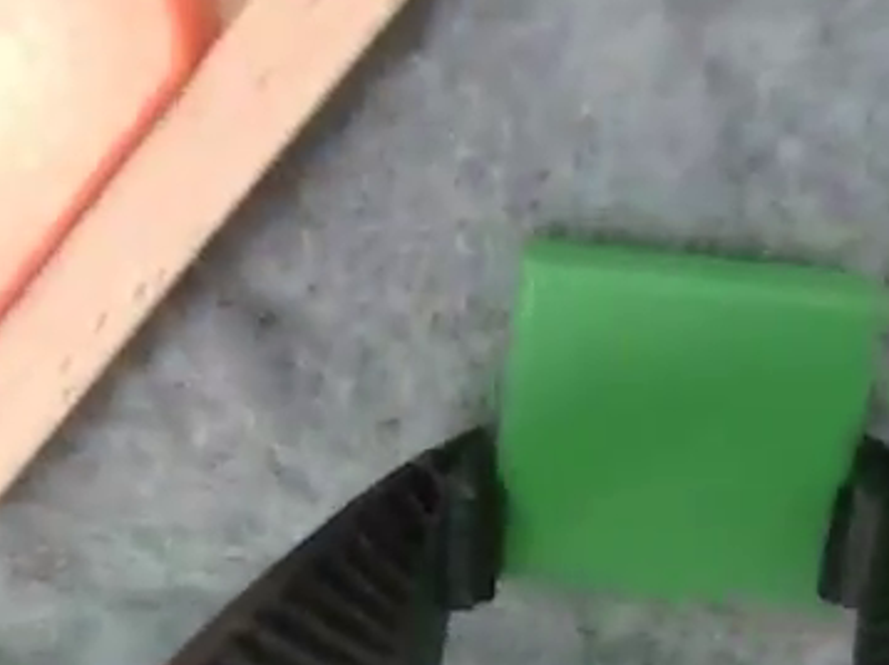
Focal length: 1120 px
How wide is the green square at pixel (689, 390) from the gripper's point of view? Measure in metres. Approximately 0.034 metres
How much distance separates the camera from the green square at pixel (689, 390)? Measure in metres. Approximately 0.105 metres
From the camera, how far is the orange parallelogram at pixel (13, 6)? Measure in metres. Approximately 0.090 metres
